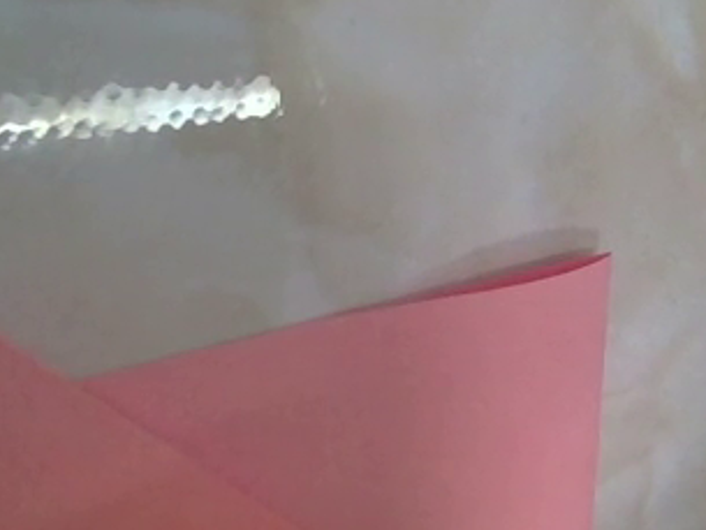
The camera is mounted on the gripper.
distance the surface at 649,447 to the surface at 322,15:
3 in
Distance (the surface at 429,302, the surface at 204,362):
1 in
viewer distance to the surface at 214,68:
3 in
the surface at 204,362 depth (from camera):
3 in
front-most of the surface at 322,15, the surface at 649,447:
the surface at 322,15
